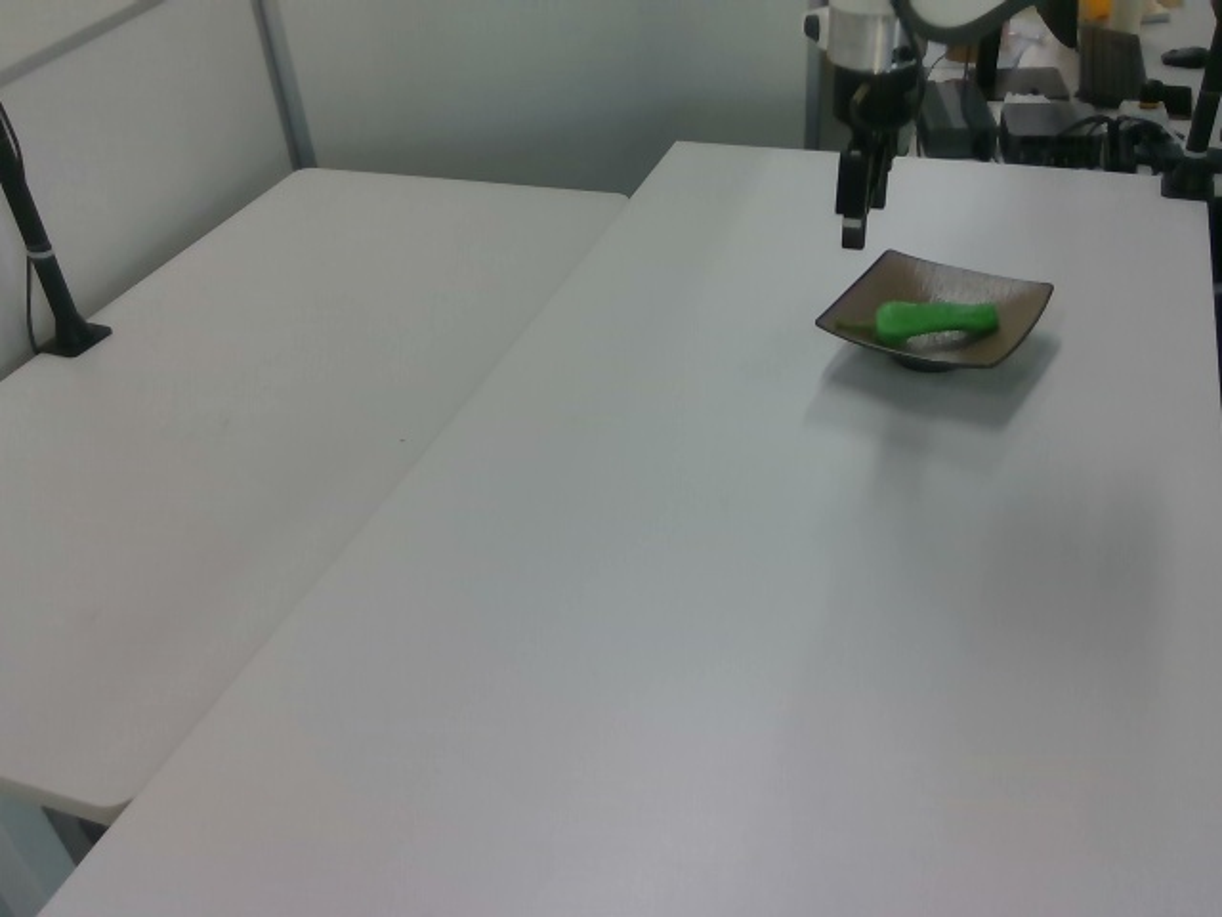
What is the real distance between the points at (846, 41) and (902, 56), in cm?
5.0
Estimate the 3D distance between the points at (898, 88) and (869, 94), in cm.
2.5
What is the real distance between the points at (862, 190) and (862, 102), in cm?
7.8
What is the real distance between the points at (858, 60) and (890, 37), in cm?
3.3
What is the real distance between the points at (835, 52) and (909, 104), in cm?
8.4
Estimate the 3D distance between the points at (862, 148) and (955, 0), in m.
0.208
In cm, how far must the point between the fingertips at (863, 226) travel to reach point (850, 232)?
6.0
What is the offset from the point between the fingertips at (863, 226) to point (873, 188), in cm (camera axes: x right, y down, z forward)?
-0.7, -2.1, -7.3
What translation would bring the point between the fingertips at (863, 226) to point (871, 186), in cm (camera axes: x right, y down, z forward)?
-0.9, -2.3, -7.2
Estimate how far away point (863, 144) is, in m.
1.073
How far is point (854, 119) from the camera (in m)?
1.064
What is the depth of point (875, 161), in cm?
108.9
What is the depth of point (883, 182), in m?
1.173
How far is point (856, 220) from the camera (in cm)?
110.0
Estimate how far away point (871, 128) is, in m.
1.062
